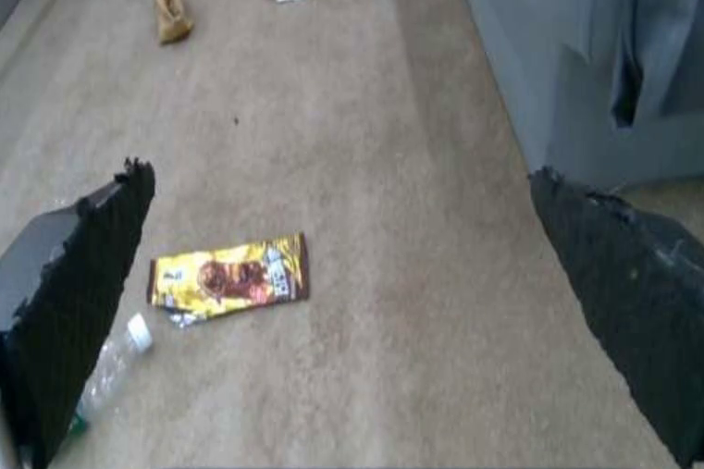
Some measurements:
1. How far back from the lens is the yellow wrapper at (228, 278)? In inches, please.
23
